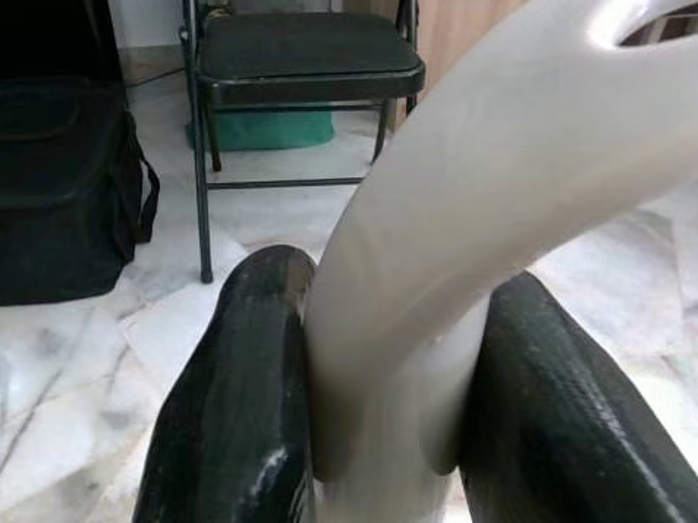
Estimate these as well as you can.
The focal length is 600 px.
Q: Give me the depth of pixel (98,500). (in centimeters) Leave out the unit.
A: 76.3
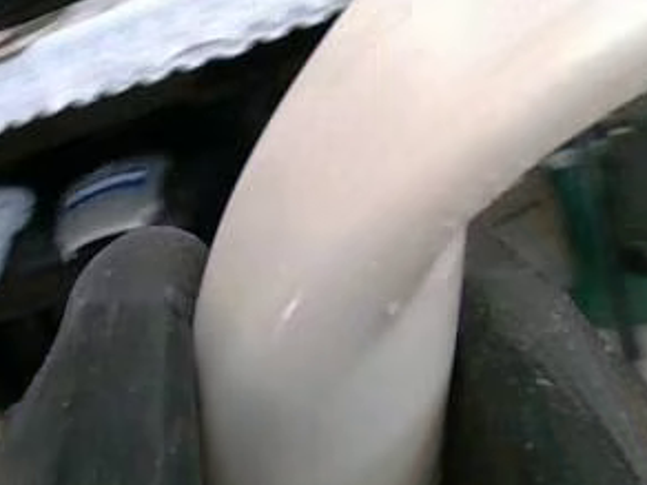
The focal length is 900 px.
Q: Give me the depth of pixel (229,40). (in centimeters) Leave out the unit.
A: 116.1
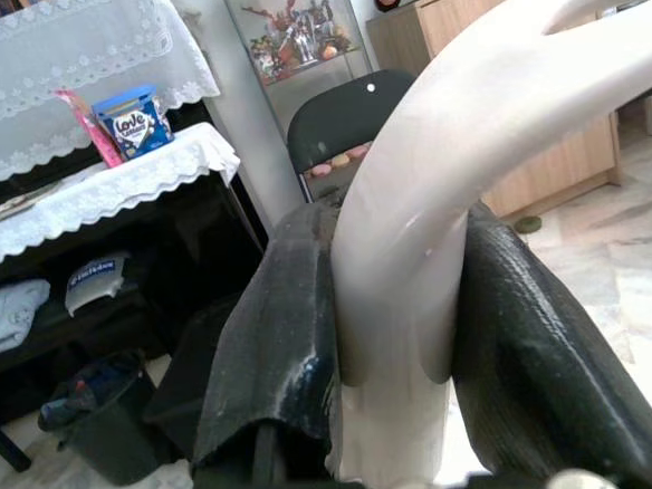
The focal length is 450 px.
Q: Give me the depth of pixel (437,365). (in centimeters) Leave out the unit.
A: 7.3
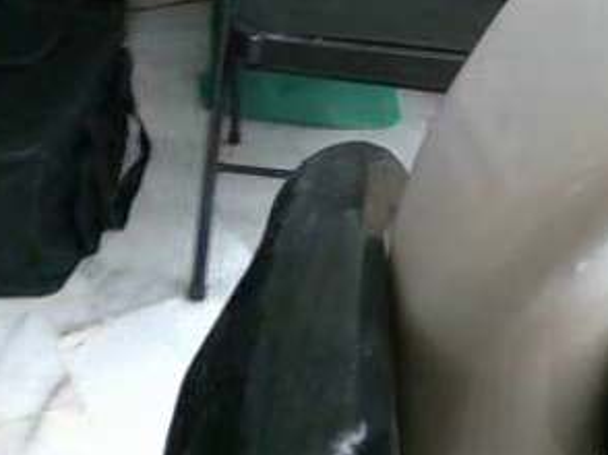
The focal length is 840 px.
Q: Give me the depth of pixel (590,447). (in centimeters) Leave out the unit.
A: 7.4
